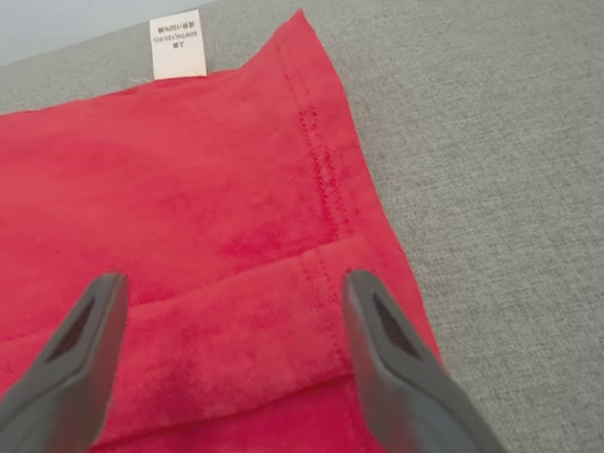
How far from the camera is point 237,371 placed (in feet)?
0.434

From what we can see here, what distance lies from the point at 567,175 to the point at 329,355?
0.344ft

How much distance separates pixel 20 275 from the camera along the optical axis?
0.181 metres

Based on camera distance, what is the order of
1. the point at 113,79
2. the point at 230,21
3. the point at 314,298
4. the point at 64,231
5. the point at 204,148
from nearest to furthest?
the point at 314,298
the point at 64,231
the point at 204,148
the point at 113,79
the point at 230,21

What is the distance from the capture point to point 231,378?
0.131m

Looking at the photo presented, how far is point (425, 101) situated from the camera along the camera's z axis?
22.4cm

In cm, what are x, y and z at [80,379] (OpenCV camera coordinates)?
(-3.4, 2.4, 7.9)

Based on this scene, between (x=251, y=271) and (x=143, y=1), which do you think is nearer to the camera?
(x=251, y=271)

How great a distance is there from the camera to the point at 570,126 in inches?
7.83

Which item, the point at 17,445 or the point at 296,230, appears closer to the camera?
the point at 17,445

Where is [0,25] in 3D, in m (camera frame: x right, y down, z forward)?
(-0.311, -0.208, 0.545)

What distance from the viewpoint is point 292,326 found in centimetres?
13.6

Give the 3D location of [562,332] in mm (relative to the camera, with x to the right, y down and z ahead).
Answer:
(67, 27, 143)

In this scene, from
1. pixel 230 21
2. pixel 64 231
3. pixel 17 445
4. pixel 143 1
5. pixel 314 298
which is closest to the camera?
pixel 17 445

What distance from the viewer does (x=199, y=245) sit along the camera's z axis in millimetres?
175

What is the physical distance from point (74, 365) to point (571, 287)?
130 mm

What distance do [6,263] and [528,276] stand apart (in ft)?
0.570

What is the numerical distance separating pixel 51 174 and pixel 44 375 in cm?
16.3

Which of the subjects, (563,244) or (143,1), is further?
(143,1)

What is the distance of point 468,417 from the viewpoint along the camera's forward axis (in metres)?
0.074

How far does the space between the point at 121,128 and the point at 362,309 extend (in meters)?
0.172

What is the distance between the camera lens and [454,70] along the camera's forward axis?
239 millimetres
